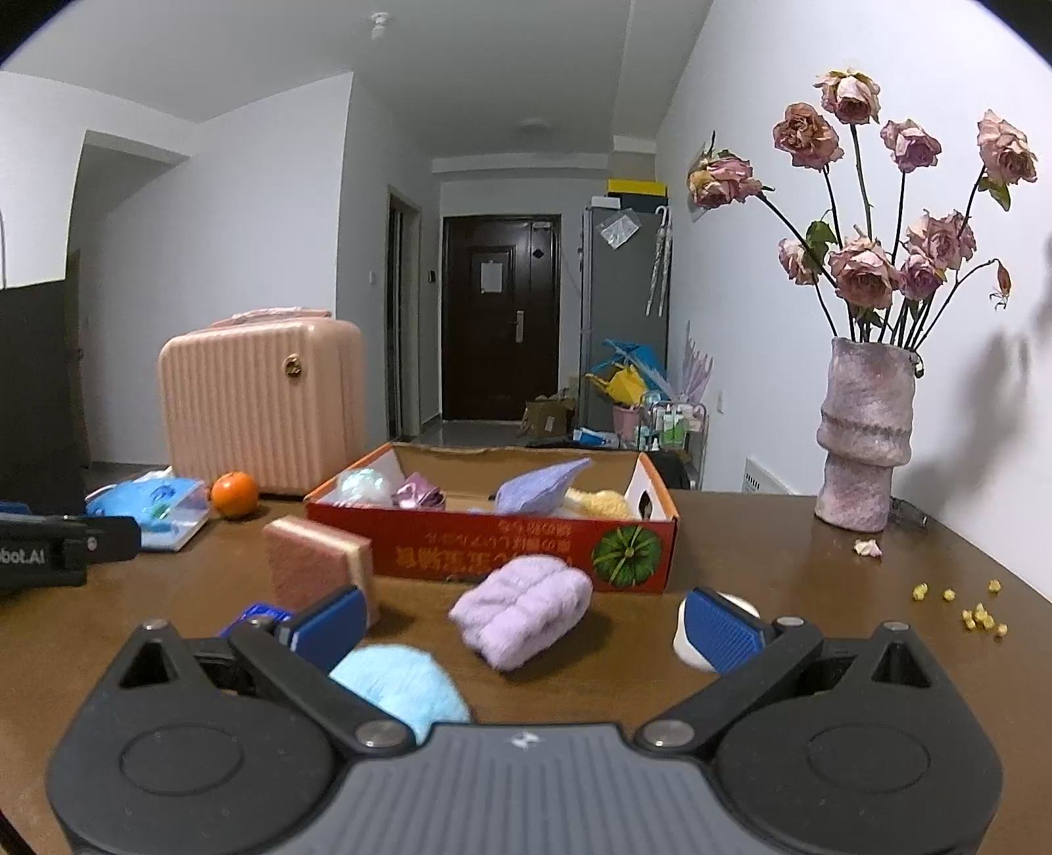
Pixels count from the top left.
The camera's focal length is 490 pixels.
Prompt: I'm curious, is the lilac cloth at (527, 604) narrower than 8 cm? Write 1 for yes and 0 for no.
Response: 1

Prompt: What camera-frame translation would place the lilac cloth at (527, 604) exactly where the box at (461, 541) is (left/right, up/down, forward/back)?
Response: left by 5.5 cm, then up by 2.8 cm, then forward by 9.5 cm

